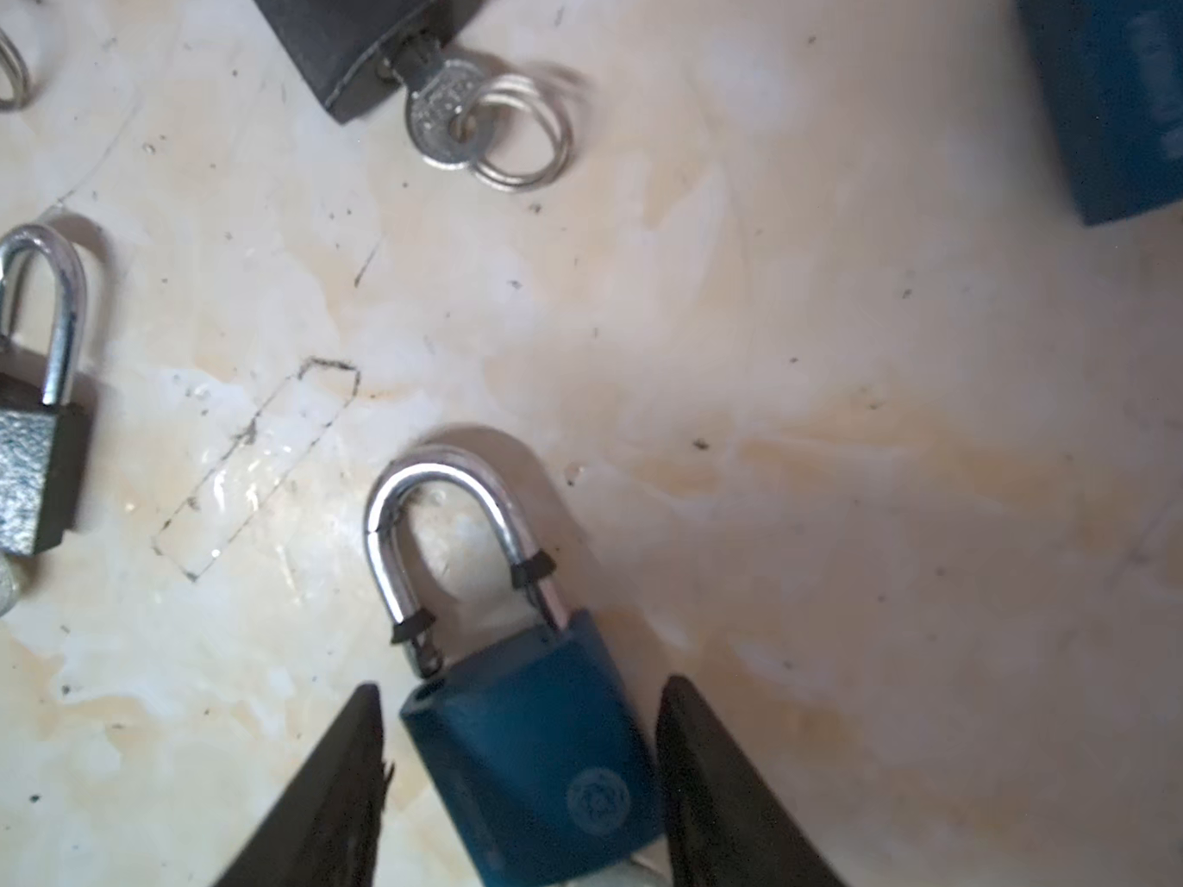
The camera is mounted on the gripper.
To grasp the blue padlock at pixel column 519, row 721, what opening width is needed in cm?
=> 3.6 cm
From this vantage point, how far off is the shackle at pixel column 433, row 462 in cm?
=> 10.4 cm
How far are the blue padlock at pixel column 519, row 721 and the black padlock at pixel column 2, row 434 from each other in cm?
=> 10.9 cm
